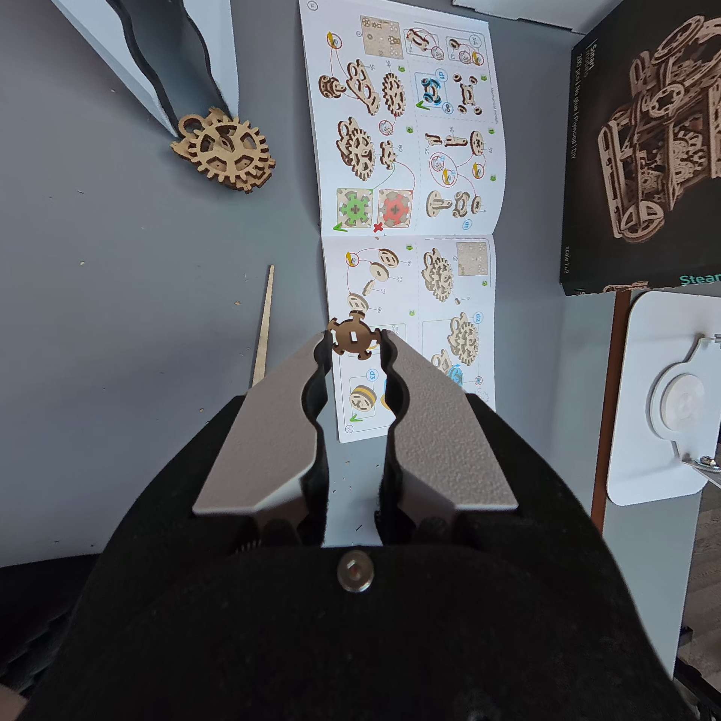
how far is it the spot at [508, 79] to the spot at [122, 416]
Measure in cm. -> It comes to 37.2 cm.
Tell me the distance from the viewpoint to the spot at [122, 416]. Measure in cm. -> About 19.3 cm from the camera.
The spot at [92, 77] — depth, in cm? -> 16.9 cm from the camera.
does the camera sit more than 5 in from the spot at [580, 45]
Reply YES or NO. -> YES
